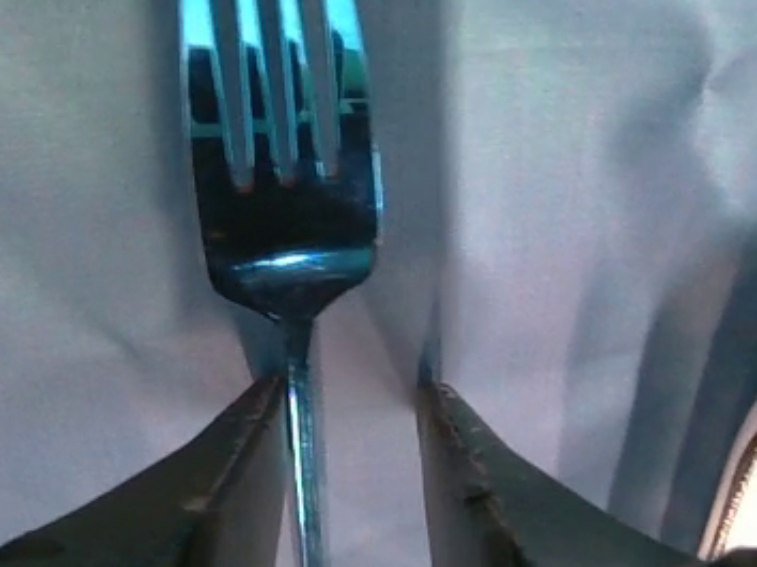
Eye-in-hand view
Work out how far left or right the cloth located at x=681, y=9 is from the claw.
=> right: 4.6 cm
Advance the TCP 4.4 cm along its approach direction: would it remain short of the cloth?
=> no
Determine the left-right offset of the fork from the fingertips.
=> left: 0.8 cm
